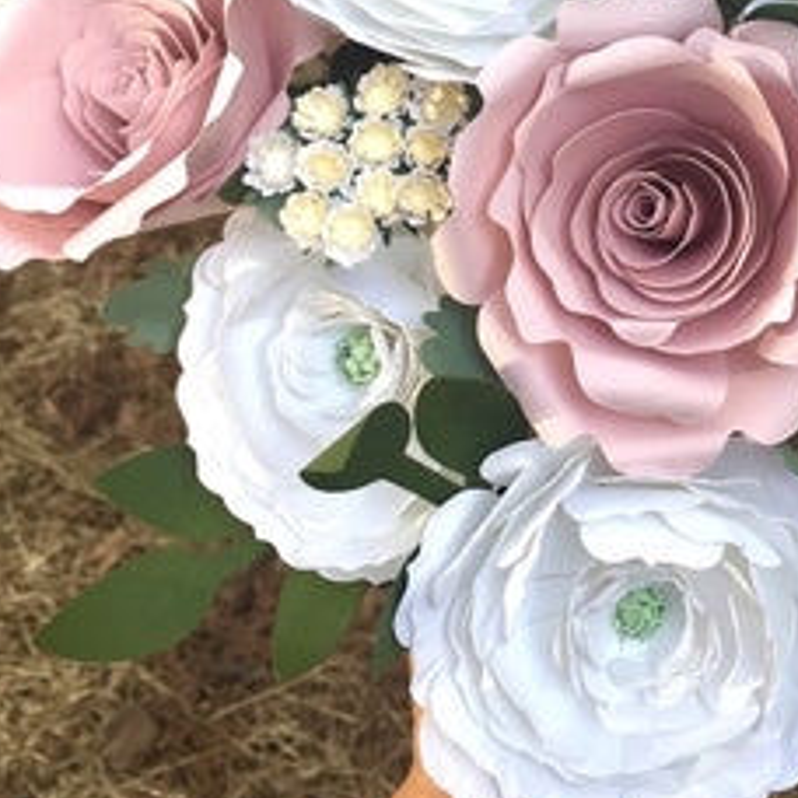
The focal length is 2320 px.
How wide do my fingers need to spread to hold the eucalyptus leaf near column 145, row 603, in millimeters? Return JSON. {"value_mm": 23}
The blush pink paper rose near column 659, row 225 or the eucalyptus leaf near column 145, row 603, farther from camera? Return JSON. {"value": "eucalyptus leaf"}
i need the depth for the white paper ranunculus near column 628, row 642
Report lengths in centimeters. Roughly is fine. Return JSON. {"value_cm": 50}
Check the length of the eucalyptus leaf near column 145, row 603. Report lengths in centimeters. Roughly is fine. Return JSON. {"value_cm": 6}
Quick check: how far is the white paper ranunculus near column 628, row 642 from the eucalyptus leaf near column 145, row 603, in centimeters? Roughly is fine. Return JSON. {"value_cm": 13}
